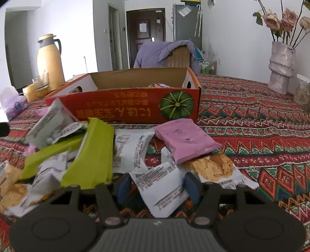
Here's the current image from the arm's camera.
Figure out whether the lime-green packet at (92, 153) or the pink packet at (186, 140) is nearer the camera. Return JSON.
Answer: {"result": "lime-green packet"}
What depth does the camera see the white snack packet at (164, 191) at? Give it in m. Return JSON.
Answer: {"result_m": 0.139}
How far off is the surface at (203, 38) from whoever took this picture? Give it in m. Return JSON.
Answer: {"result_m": 2.468}
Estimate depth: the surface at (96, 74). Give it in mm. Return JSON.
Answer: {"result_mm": 468}
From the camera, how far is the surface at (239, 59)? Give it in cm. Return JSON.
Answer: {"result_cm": 117.3}
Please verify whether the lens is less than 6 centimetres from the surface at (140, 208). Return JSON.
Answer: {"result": false}
